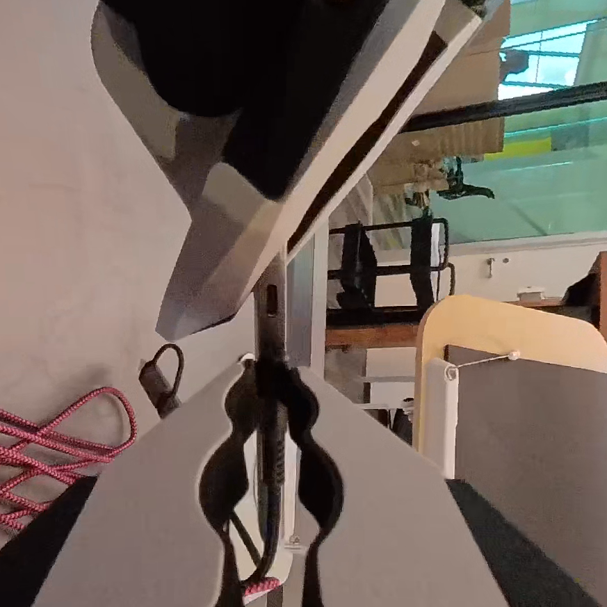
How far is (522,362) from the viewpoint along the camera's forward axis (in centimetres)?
51.9

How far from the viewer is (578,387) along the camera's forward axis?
1.798 feet

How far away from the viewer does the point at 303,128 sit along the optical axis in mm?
102

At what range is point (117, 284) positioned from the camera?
336 millimetres

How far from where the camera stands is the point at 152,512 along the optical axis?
0.080 m

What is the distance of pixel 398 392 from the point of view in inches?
164.42
